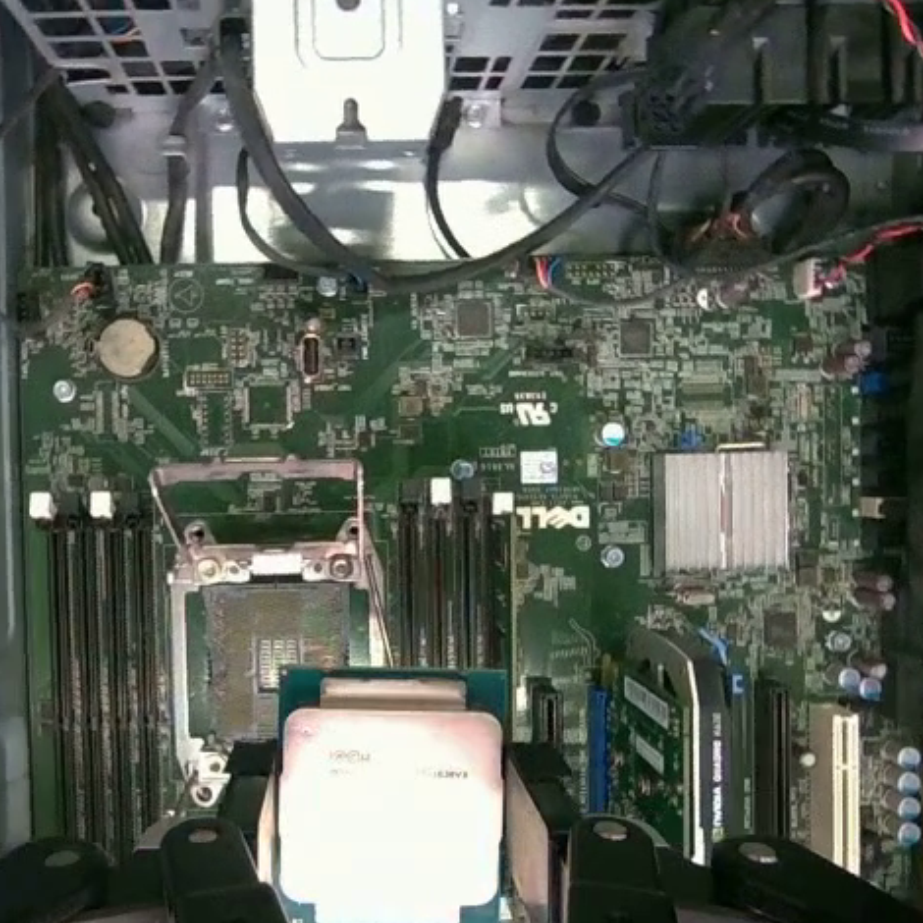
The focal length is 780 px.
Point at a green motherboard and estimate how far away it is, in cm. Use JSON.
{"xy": [523, 454], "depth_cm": 28.0}
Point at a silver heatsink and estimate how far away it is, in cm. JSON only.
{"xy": [725, 509], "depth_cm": 27.0}
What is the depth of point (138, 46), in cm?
24.9
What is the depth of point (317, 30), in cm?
19.5
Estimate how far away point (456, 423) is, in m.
0.28
